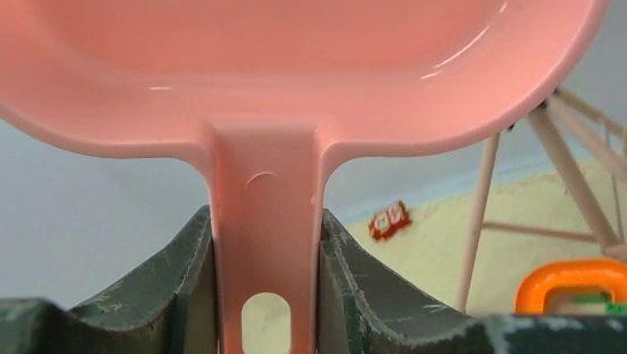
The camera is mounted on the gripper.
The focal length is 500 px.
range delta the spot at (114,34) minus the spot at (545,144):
-37 cm
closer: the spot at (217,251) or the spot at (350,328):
the spot at (350,328)
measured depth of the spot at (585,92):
67 cm
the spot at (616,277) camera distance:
53 cm
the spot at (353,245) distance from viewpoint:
11 cm
